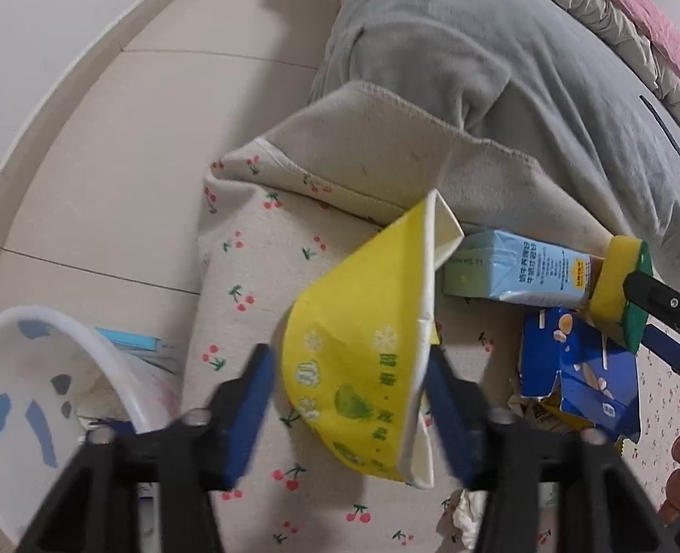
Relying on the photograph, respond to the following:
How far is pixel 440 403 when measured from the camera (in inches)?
3.55

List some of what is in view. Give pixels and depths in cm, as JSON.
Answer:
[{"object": "light blue carton", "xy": [513, 271], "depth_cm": 15.7}, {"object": "crushed yellow paper bowl", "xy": [361, 350], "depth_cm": 12.1}, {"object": "sponge", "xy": [616, 284], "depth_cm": 15.0}, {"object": "crumpled tissue", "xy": [465, 514], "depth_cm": 14.1}]

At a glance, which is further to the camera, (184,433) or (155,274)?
(155,274)

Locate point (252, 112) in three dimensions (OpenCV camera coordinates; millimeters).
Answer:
(-178, -328, 600)

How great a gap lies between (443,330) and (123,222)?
0.513 metres

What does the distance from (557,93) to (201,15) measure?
1.014 m

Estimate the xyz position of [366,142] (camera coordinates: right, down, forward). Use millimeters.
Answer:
(12, -64, 150)

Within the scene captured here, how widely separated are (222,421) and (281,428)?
84 millimetres

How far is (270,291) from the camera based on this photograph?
0.557ft

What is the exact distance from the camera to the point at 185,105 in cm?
56.9

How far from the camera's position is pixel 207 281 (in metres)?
0.167

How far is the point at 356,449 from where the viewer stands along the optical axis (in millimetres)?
119

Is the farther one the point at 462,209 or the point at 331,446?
the point at 462,209

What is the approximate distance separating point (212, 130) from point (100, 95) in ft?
1.073

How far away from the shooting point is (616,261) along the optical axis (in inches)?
6.12

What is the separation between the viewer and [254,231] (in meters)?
0.174

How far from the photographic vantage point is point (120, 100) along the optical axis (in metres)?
0.534

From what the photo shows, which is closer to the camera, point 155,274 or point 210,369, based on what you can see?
point 210,369
